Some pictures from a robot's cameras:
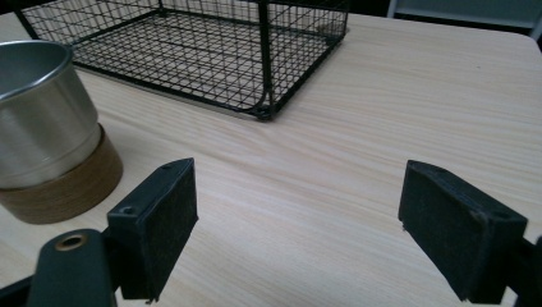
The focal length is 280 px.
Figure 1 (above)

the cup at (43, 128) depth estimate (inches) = 5.4
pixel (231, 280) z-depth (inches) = 5.6
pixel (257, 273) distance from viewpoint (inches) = 5.7
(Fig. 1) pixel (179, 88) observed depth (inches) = 11.2
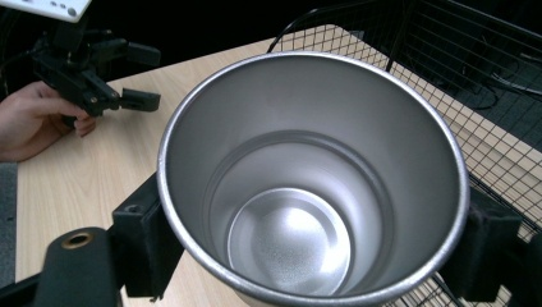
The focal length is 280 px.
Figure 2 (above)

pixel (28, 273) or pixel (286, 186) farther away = pixel (28, 273)
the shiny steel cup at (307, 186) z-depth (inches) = 4.9
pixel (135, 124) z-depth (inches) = 15.4
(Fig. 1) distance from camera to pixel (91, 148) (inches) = 6.6
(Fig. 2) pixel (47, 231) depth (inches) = 11.3
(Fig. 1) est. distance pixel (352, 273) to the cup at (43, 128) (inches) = 6.7
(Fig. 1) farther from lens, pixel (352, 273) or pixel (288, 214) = pixel (288, 214)
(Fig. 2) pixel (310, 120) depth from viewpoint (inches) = 4.2
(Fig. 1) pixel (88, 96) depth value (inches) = 6.5
